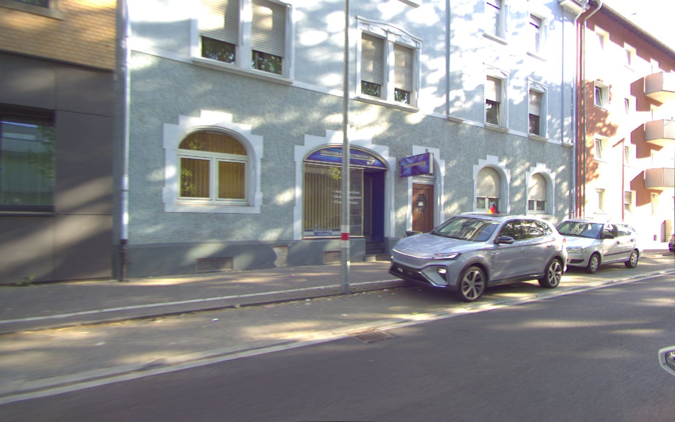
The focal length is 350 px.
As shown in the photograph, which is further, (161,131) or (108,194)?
(161,131)

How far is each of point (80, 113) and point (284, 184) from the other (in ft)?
15.2

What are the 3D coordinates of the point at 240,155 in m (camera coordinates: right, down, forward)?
(-2.61, -1.46, 9.10)

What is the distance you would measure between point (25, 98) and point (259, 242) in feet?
17.7

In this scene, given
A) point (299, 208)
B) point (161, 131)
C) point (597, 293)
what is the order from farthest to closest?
point (299, 208)
point (161, 131)
point (597, 293)

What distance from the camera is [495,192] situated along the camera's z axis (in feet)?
47.7

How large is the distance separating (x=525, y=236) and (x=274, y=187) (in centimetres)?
615

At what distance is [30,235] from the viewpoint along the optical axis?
6666 mm

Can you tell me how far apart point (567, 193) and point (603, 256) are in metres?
7.68

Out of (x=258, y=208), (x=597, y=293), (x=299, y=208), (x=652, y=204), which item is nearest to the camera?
(x=597, y=293)

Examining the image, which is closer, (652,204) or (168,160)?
(168,160)

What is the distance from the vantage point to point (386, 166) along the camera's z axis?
11.3 meters

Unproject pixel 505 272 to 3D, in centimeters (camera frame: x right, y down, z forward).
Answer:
(337, 116, 708)

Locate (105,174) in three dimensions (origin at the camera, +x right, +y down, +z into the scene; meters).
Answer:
(-4.92, -0.79, 7.27)

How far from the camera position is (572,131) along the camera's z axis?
17.4 m

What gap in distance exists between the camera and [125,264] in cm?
755

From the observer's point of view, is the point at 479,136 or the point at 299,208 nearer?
the point at 299,208

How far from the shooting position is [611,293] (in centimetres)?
707

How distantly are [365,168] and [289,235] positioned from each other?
3730 millimetres

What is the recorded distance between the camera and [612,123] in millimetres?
19438

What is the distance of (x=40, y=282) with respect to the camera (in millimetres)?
6673

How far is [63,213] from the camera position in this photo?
6.92 m

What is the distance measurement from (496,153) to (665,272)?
6.57 m
